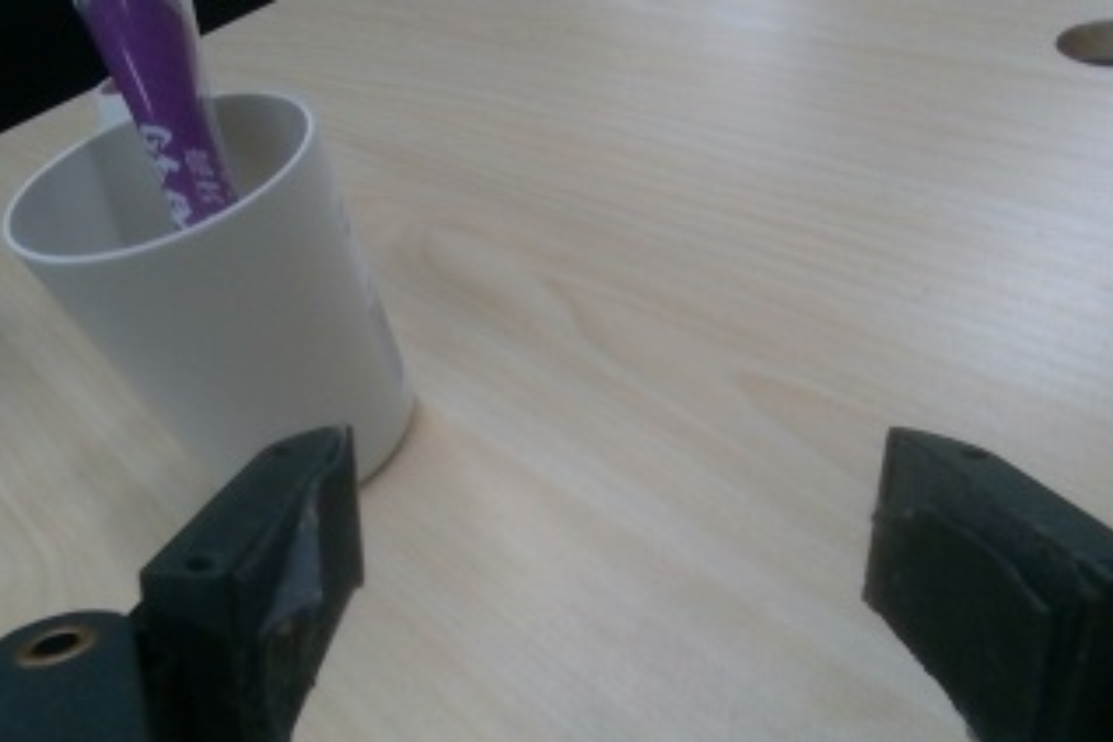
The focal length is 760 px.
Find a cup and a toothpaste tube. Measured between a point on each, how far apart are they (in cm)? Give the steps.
Cup: pixel (222, 306), depth ~ 17.2 cm
Toothpaste tube: pixel (141, 43), depth ~ 17.0 cm
Gap across the image ~ 6.1 cm
Depth gap = 17.2 - 17.0 = 0.2 cm
Total distance = sqrt(gap across the image**2 + depth gap**2) = sqrt(6.1**2 + 0.2**2) = 6.1 cm
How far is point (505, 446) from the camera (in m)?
0.233
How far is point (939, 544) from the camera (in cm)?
8.4
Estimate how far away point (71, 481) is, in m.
0.259
